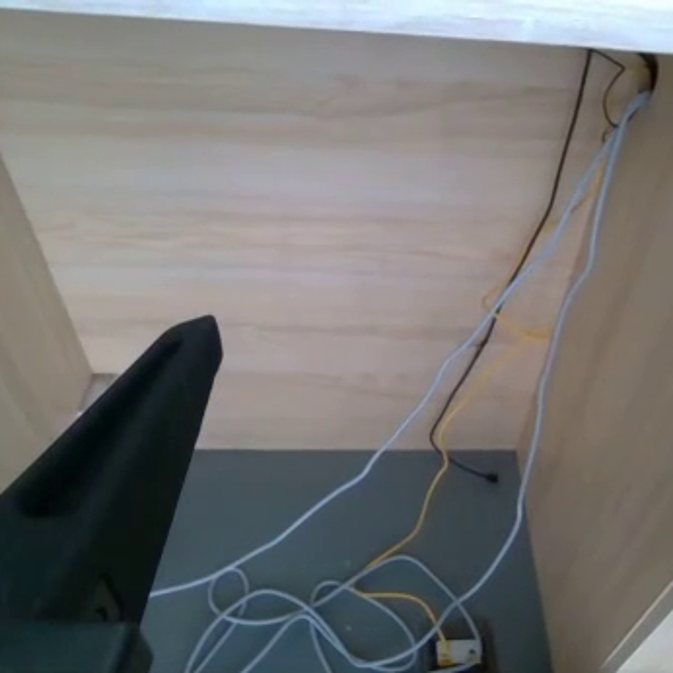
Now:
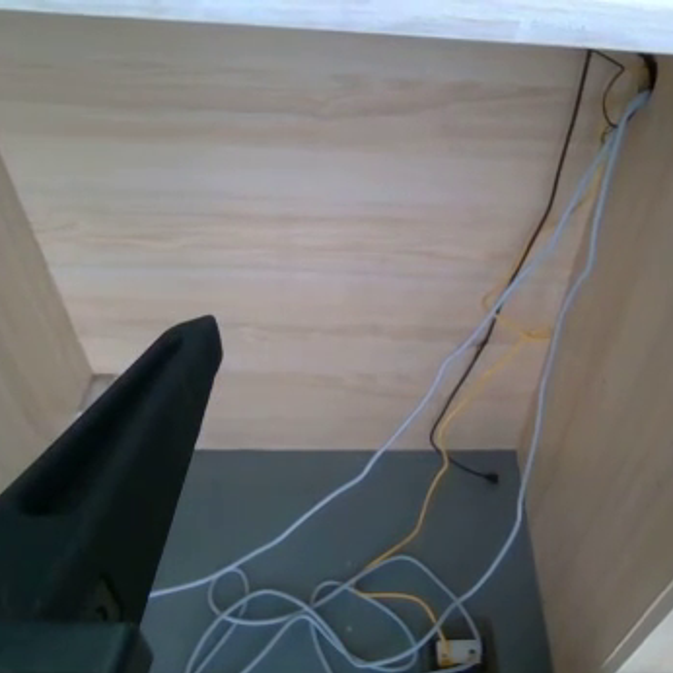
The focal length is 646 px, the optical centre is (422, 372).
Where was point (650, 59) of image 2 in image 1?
[651, 59]
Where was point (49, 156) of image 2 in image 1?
[49, 155]
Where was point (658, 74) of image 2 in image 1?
[659, 74]
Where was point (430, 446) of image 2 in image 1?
[430, 446]
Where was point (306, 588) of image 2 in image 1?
[305, 588]
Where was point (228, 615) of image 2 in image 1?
[228, 615]
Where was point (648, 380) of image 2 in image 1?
[649, 380]
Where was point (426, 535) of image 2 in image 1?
[426, 535]
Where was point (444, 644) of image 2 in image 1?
[444, 644]
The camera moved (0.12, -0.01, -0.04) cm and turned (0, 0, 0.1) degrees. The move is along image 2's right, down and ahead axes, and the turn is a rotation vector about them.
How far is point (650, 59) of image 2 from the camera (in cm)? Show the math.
Match in image 1: (651, 59)
Lens distortion: small
Corrected for the turn = (651, 59) rotated by (0, 0, -0.1) degrees = (650, 59)
Disparity in x = 650 - 650 = 0 px, too small to triangulate
Depth: about 69.8 cm
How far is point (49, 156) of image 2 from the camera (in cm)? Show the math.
Match in image 1: (49, 155)
Lens distortion: small
Corrected for the turn = (49, 155) rotated by (0, 0, -0.1) degrees = (49, 156)
Disparity in x = 49 - 49 = 0 px, too small to triangulate
Depth: about 77.6 cm
